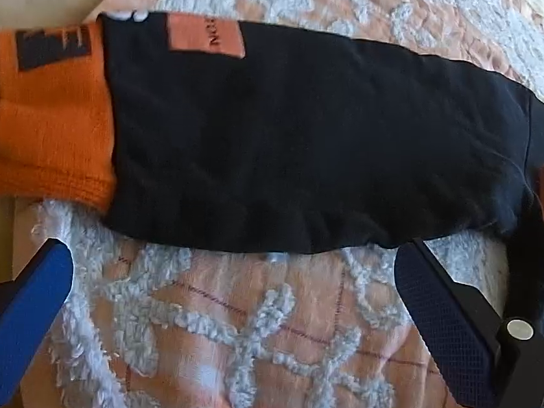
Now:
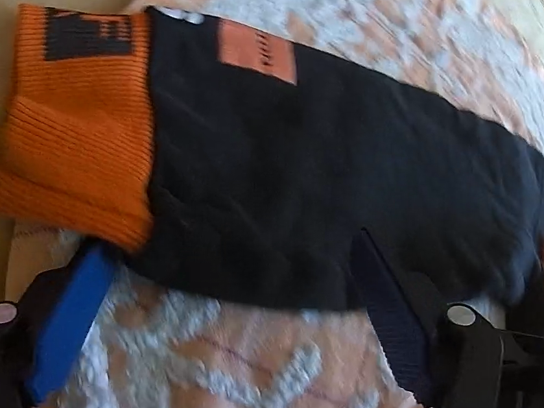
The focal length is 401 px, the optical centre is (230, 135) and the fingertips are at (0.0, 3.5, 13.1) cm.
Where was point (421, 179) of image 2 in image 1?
[383, 125]
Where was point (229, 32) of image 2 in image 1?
[177, 23]
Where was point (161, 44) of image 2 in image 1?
[114, 43]
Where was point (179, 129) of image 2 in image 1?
[136, 109]
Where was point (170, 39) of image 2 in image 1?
[122, 38]
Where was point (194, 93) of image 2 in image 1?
[148, 79]
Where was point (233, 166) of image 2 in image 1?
[189, 134]
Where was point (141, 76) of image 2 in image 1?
[100, 71]
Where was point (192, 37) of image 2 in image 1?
[143, 33]
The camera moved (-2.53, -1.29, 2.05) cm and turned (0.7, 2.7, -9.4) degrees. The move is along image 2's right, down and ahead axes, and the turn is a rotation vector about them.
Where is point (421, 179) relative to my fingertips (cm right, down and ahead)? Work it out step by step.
Same point in image 1: (383, 125)
Lens distortion: too large to triangulate
Depth: about 19.2 cm
Right of the camera: about 10.0 cm
Down from the camera: about 2.3 cm
From the fingertips = (right, down, depth) - fingertips = (10.0, 2.3, 19.2) - (0.0, 3.5, 13.1) = (10.0, -1.2, 6.1) cm
Between the fingers? no
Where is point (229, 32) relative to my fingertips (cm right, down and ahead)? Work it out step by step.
Same point in image 1: (177, 23)
Lens distortion: small
Corrected for the turn = (177, 23) rotated by (-0.7, -2.7, 9.4) degrees = (177, 19)
Disparity in x = 177 - 229 = -52 px
Pixels from centre = 177 - 230 = -53 px
Depth = (focal length * move right - pixels from centre * move ahead) / disparity = (401 * (-2.53) - (-53) * 2.05) / (-52) = (-1014.53 - (-108.65)) / (-52) = -905.88 / (-52) = 17.4 cm
Right of the camera = (x - centre x) * depth / focal length = (229 - 230) * 17.4 / 401 = 0.0 cm
Down from the camera = (y - centre y) * depth / focal length = (32 - 135) * 17.4 / 401 = -4.5 cm
From the fingertips = (right, down, depth) - fingertips = (0.0, -4.5, 17.4) - (0.0, 3.5, 13.1) = (0.0, -8.0, 4.3) cm
Between the fingers? no
